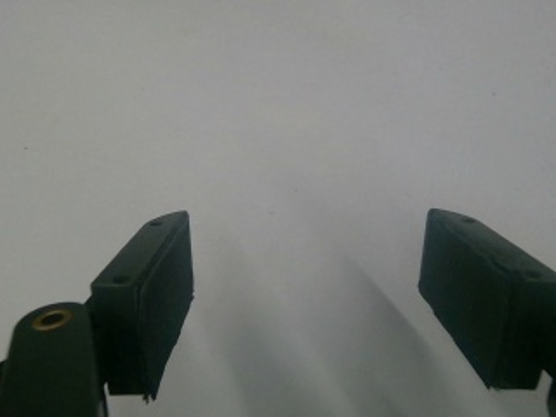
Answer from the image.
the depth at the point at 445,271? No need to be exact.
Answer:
The camera's distance to the point at 445,271 comes out to 8 centimetres.
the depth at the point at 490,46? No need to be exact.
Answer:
The camera's distance to the point at 490,46 comes out to 18 centimetres.
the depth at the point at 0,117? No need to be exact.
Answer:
The camera's distance to the point at 0,117 comes out to 18 centimetres.
